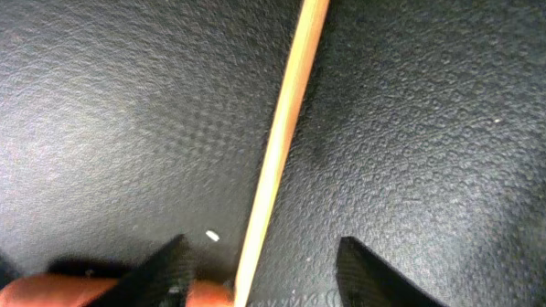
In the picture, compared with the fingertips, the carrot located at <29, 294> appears lower.
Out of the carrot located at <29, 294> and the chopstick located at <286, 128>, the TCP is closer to the chopstick.
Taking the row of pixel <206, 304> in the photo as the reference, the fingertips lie above it.
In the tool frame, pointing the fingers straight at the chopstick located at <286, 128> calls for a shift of 0.9 cm right and 2.9 cm up.
